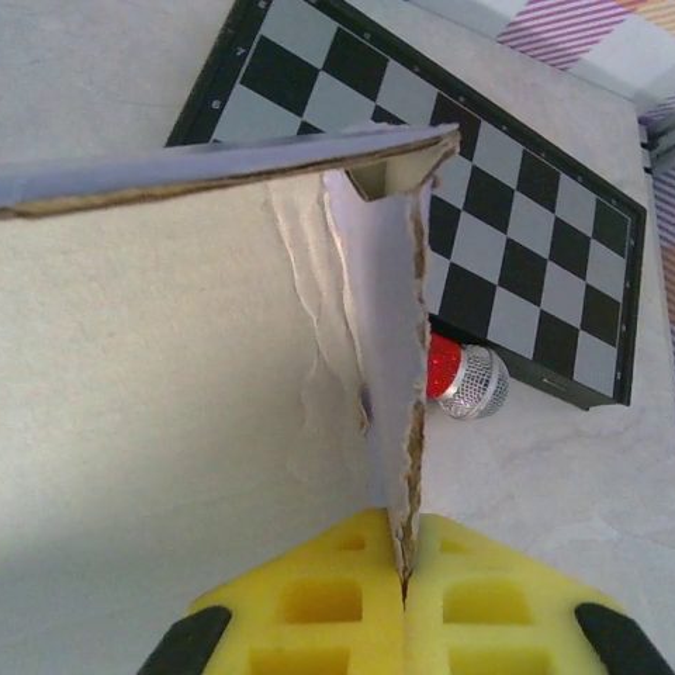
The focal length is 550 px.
The paper box seen at (187,329), as compared with the black-and-white chequered board seen at (533,239), is found further to the left in the image.
toward the paper box seen at (187,329), the camera-relative depth direction for the black-and-white chequered board seen at (533,239): closer
